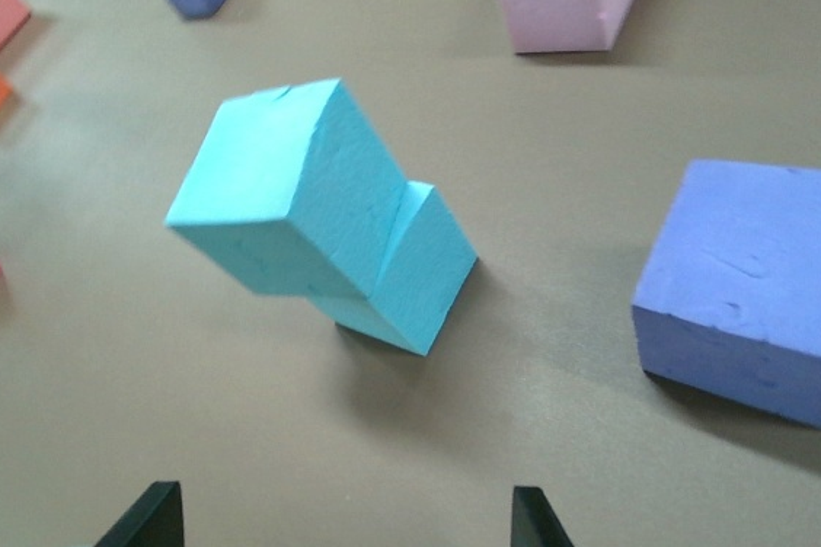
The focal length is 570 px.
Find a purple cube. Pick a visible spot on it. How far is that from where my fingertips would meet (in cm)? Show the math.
Where the fingertips would meet: pixel (352, 498), depth ≈ 16.4 cm
Purple cube: pixel (743, 294), depth ≈ 16.3 cm
Ahead = object depth - fingertip depth = 16.3 - 16.4 = -0.1 cm
Right of the fingertips ≈ 11.4 cm
Down from the fingertips ≈ -5.9 cm
Distance = √(ahead² + right² + down²) = √((-0.1)² + 11.4² + (-5.9)²) = 12.8 cm
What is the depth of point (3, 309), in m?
0.484
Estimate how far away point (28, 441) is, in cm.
38.0
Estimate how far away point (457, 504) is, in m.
0.232
